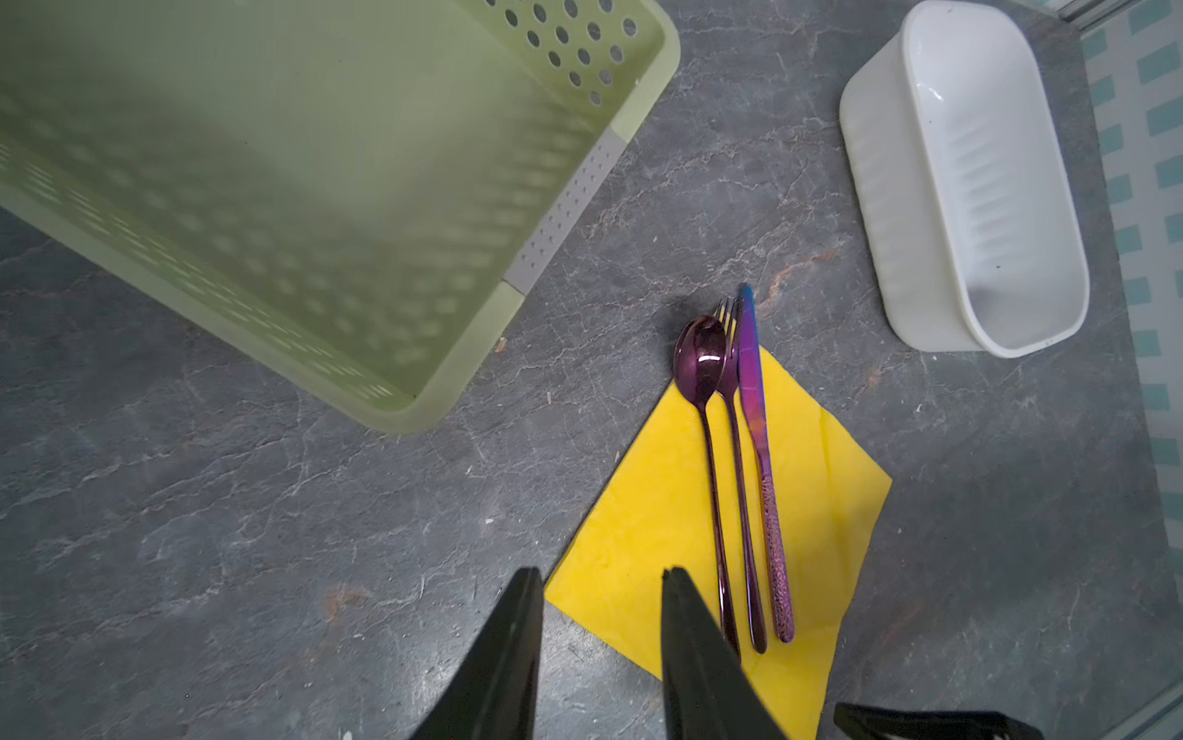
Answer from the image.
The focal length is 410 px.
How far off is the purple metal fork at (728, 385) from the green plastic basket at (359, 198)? Close to 0.241m.
